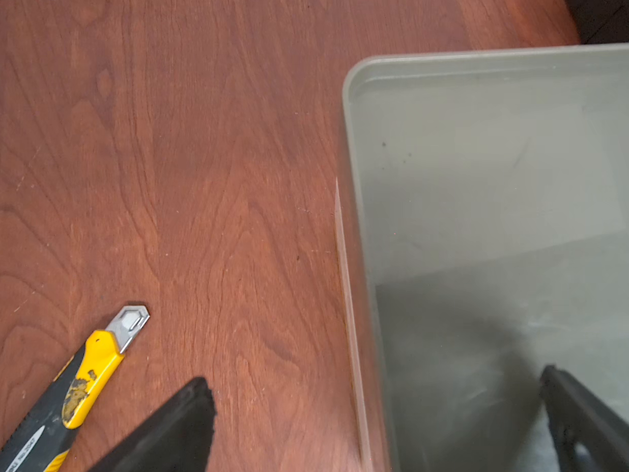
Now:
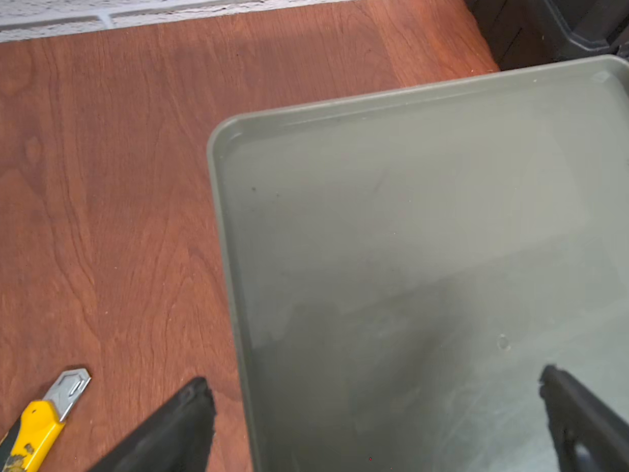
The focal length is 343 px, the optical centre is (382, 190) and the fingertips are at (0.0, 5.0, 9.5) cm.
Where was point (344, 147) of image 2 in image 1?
[482, 110]
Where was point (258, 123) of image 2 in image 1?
[394, 69]
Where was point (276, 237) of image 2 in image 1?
[406, 203]
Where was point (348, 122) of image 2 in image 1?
[489, 80]
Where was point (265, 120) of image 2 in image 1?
[402, 66]
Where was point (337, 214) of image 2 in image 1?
[474, 186]
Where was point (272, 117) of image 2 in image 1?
[410, 64]
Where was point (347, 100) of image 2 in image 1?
[493, 54]
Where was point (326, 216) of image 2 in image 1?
[462, 187]
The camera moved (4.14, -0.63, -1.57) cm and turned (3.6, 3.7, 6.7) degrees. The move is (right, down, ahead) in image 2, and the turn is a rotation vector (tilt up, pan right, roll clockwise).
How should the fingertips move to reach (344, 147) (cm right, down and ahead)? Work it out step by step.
In image 1: (482, 110)
Lens distortion: small
Corrected for the turn = (482, 110) rotated by (-3.6, -3.7, -6.7) degrees = (449, 124)
Disparity in x = 449 − 344 = 105 px
Pixels from centre = 449 − 382 = 67 px
Depth = (focal length × move right − pixels from centre × move ahead) / disparity = (343 × 4.14 − 67 × (-1.57)) / 105 = (1420.02 − (-105.19)) / 105 = 1525.21 / 105 = 14.5 cm
Right of the camera = (x − centre x) × depth / focal length = (344 − 382) × 14.5 / 343 = -1.6 cm
Down from the camera = (y − centre y) × depth / focal length = (147 − 190) × 14.5 / 343 = -1.8 cm
Offset = (right, down, depth) − fingertips = (-1.6, -1.8, 14.5) − (0.0, 5.0, 9.5) = (-1.6, -6.8, 5.0) cm
If I closed now, would that point be between the fingertips? no
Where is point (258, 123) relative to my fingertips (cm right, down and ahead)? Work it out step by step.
In image 1: (394, 69)
Lens distortion: small
Corrected for the turn = (394, 69) rotated by (-3.6, -3.7, -6.7) degrees = (359, 93)
Disparity in x = 359 − 258 = 101 px
Pixels from centre = 359 − 382 = -23 px
Depth = (focal length × move right − pixels from centre × move ahead) / disparity = (343 × 4.14 − (-23) × (-1.57)) / 101 = (1420.02 − 36.11) / 101 = 1383.91 / 101 = 13.7 cm
Right of the camera ≈ -5.0 cm
Down from the camera ≈ -2.5 cm
Offset = (right, down, depth) − fingertips = (-5.0, -2.5, 13.7) − (0.0, 5.0, 9.5) = (-5.0, -7.5, 4.2) cm
If I closed now, would that point be between the fingertips? no
